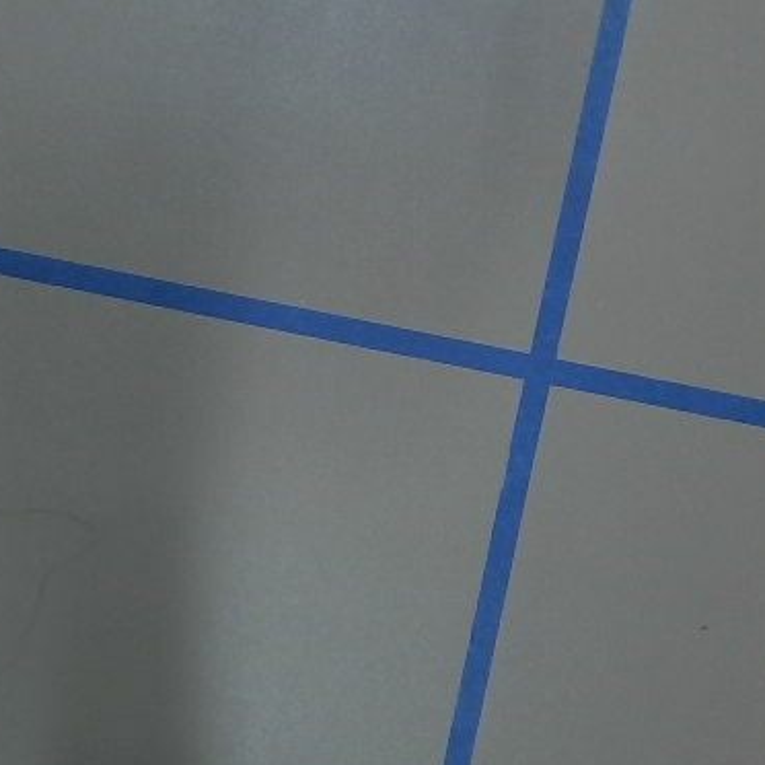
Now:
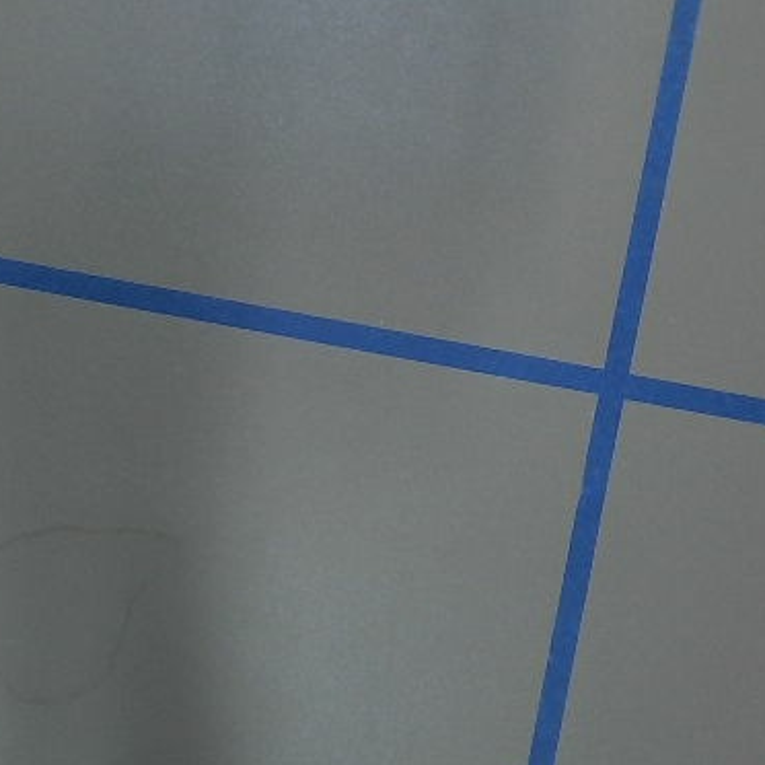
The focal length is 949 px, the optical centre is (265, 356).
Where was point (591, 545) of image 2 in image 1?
[513, 534]
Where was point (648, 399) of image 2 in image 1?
[573, 385]
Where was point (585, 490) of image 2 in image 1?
[508, 477]
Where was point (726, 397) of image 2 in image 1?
[655, 384]
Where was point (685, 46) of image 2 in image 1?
[620, 21]
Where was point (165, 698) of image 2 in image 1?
[77, 682]
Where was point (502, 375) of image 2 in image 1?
[426, 358]
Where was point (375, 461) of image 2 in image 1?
[294, 445]
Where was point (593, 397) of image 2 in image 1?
[519, 383]
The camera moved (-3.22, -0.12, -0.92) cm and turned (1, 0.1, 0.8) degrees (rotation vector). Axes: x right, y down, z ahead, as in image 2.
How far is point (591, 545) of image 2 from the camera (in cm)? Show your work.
Match in image 1: (513, 534)
Lens distortion: small
Corrected for the turn = (513, 534) rotated by (-1, -0.1, -0.8) degrees = (515, 548)
Parallax in x = 515 - 591 = -76 px
Pixels from centre = 515 - 265 = 250 px
Depth = (focal length * move right - pixels from centre * move ahead) / parallax = (949 * (-3.22) - 250 * (-0.92)) / (-76) = (-3055.78 - (-230)) / (-76) = -2825.78 / (-76) = 37.2 cm
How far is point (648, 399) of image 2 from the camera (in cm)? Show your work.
Match in image 1: (573, 385)
Lens distortion: small
Corrected for the turn = (573, 385) rotated by (-1, -0.1, -0.8) degrees = (572, 397)
Parallax in x = 572 - 648 = -76 px
Pixels from centre = 572 - 265 = 307 px
Depth = (focal length * move right - pixels from centre * move ahead) / parallax = (949 * (-3.22) - 307 * (-0.92)) / (-76) = (-3055.78 - (-282.44)) / (-76) = -2773.34 / (-76) = 36.5 cm
